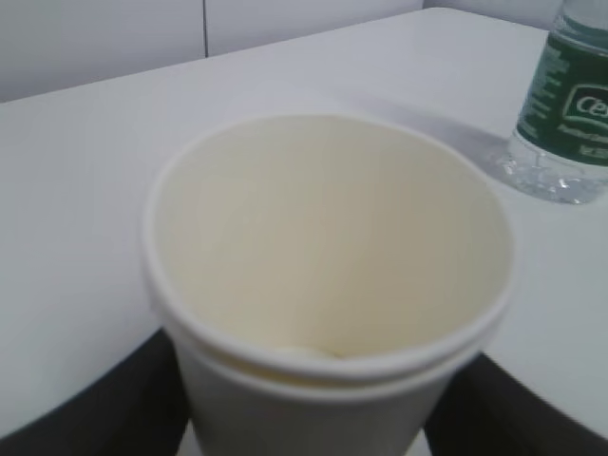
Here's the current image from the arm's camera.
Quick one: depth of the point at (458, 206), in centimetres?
9.5
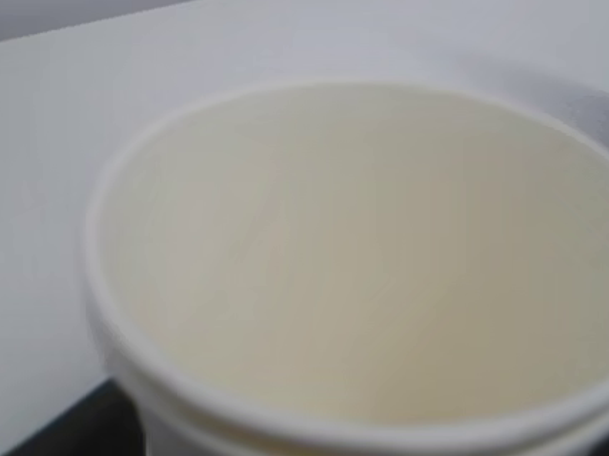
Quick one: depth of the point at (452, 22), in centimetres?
39.4
